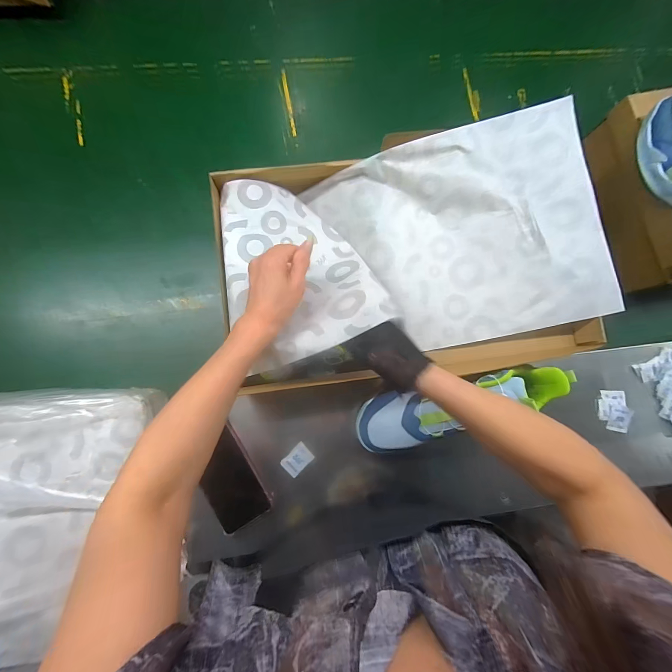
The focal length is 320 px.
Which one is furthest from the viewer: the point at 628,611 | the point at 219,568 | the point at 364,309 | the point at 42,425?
the point at 42,425

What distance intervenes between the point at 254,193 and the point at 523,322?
1.379 ft

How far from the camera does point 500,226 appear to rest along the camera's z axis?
450mm

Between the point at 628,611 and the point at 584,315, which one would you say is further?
the point at 584,315

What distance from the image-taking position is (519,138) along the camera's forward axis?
438mm

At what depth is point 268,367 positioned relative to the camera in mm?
395

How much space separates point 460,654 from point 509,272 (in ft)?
1.390

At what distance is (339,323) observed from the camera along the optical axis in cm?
36.3

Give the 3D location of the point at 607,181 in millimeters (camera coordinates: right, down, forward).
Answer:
(482, -275, 571)

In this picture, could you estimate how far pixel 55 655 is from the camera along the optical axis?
0.176m

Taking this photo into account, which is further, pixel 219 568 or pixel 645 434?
pixel 645 434

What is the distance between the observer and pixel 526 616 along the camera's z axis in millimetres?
178

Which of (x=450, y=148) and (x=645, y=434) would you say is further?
(x=645, y=434)

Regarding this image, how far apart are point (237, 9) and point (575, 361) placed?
38.69 inches

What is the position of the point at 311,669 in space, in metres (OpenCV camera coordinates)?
(-0.010, 0.138, 0.133)

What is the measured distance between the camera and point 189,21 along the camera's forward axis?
61.4cm

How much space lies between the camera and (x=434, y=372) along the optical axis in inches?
13.61

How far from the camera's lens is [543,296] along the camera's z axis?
44.0 centimetres

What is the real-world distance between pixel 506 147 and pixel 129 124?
0.630m

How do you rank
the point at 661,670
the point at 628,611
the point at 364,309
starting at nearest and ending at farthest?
the point at 661,670 < the point at 628,611 < the point at 364,309

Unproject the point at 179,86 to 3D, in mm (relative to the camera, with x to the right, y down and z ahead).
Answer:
(-293, -468, 604)

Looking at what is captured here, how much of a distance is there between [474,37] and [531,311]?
0.768 metres

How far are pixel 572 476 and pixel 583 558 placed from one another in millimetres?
70
